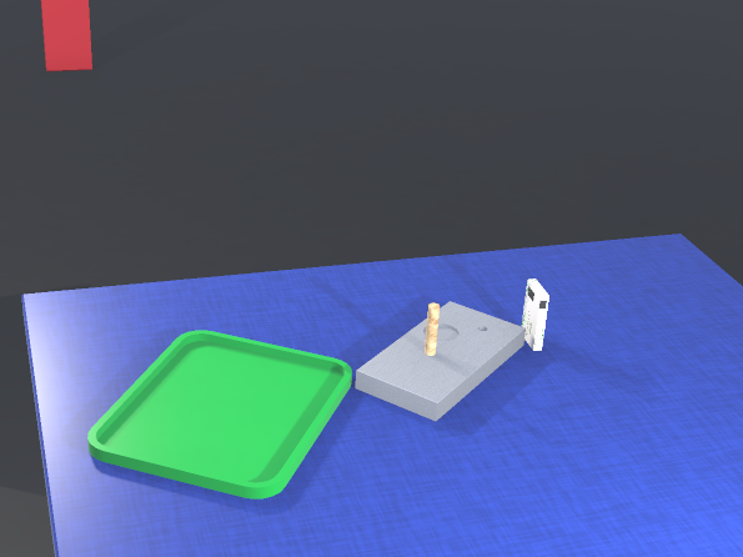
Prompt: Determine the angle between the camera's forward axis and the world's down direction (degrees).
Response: 62

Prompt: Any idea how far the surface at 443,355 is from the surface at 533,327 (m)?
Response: 0.10

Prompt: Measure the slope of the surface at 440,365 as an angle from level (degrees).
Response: 0

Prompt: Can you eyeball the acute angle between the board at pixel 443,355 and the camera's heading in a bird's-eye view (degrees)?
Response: 32

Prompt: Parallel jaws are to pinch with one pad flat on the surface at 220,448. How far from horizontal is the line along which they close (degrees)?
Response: 90

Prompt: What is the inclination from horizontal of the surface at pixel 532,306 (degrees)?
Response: 89

